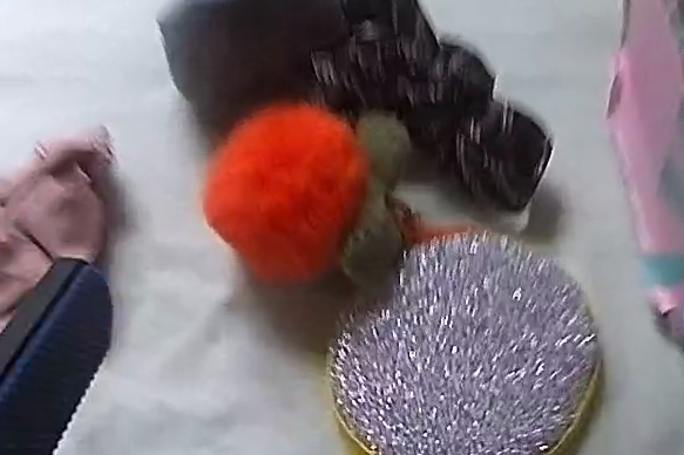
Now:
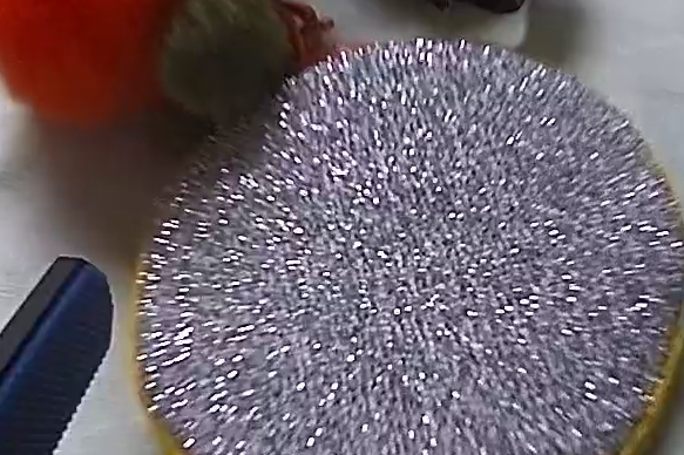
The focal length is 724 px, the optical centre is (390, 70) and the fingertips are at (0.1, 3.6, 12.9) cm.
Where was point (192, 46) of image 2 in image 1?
[357, 250]
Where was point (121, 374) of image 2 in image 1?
[323, 410]
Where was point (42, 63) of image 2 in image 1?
[274, 261]
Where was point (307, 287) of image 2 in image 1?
[419, 367]
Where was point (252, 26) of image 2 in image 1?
[385, 236]
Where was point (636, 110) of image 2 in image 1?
[583, 270]
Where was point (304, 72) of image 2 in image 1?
[410, 251]
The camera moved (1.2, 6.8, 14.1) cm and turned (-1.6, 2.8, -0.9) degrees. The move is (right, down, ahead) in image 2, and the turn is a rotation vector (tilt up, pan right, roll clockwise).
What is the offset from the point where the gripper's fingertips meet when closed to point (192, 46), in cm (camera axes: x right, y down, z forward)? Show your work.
Match in image 1: (357, 250)
Lens distortion: small
Without the rotation = (357, 250) rotated by (1.6, -2.8, 0.9) degrees = (319, 228)
Disparity in y = 228 − 46 = 182 px
Pixels from centre = 228 − 70 = 158 px
Depth = (focal length × move down − pixels from centre × move ahead) / disparity = (724 × 6.8 − 158 × 14.1) / 182 = (4923.2 − 2227.8) / 182 = 2695.4 / 182 = 14.8 cm
Right of the camera ≈ -4.2 cm
Down from the camera ≈ -0.5 cm
From the fingertips = (right, down, depth) − fingertips = (-4.2, -0.5, 14.8) − (0.1, 3.6, 12.9) = (-4.3, -4.1, 1.9) cm
Would the fingertips close on that exact spot? no
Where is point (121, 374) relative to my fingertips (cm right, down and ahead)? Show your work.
Match in image 1: (323, 410)
Lens distortion: too large to triangulate
Estimated depth ≈ 12.9 cm
Right of the camera ≈ -5.4 cm
Down from the camera ≈ 6.1 cm
From the fingertips = (right, down, depth) − fingertips = (-5.4, 6.1, 12.9) − (0.1, 3.6, 12.9) = (-5.5, 2.5, 0.0) cm
Would the fingertips close on that exact spot? no
